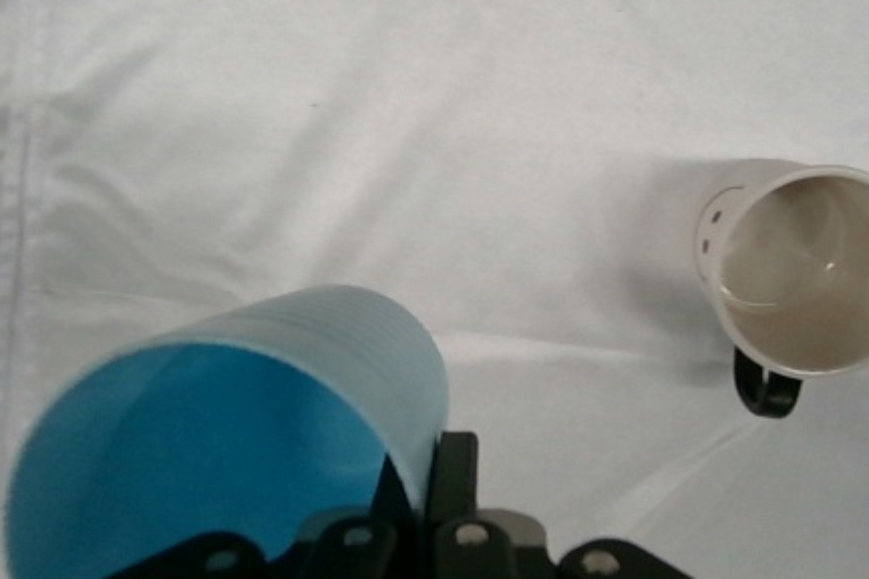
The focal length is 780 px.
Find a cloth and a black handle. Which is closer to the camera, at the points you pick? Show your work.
Cloth: pixel (411, 5), depth ≈ 41.6 cm
Black handle: pixel (769, 395), depth ≈ 37.5 cm
Compare the depths: 37.5 < 41.6
Closer: black handle
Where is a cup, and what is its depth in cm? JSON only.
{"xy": [809, 250], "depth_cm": 41.8}
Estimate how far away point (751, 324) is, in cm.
39.4
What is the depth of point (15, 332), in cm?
45.7
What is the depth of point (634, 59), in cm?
41.2
